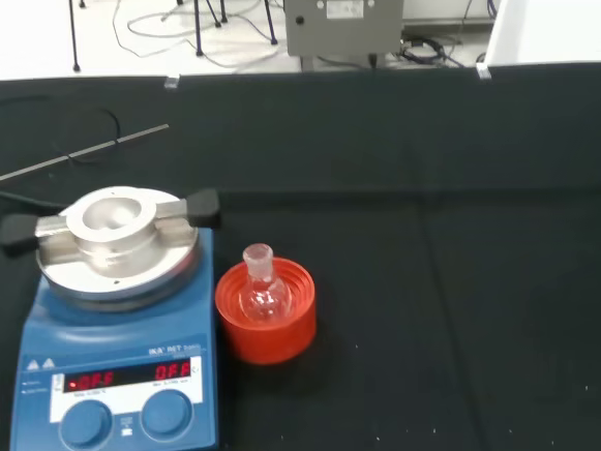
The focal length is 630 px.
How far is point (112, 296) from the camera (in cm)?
54.2
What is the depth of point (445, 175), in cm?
81.5
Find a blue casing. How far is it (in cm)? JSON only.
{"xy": [79, 339], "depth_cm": 53.9}
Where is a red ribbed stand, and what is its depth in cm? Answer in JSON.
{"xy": [261, 342], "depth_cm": 57.1}
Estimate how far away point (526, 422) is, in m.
0.547
